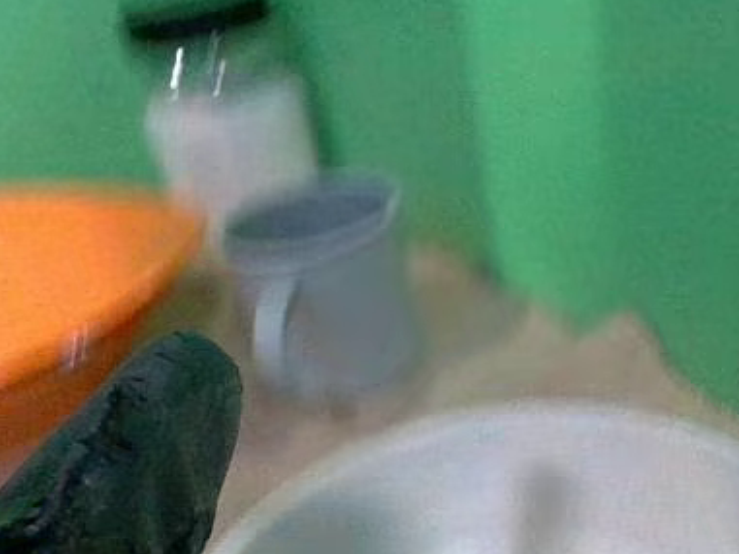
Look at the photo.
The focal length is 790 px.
In the actual world, pixel (282, 320) is how far from pixel (185, 543)?
=> 22.3 cm.
what's the gap in depth from pixel (613, 66) to pixel (282, 320)
=> 4.0 cm.
Depth estimate for pixel (185, 543), please.
=> 8.0 cm.
Identify whichever of pixel (681, 380) and pixel (274, 152) lies farther from the camera.
=> Pixel (274, 152).
What's the depth of pixel (642, 388) in this frame?
=> 29.8 cm.
Work out how far pixel (623, 130) is from the camera's viewpoint.
=> 26.9 cm.
how far between pixel (642, 388) and pixel (274, 152)
=> 29.1 cm.
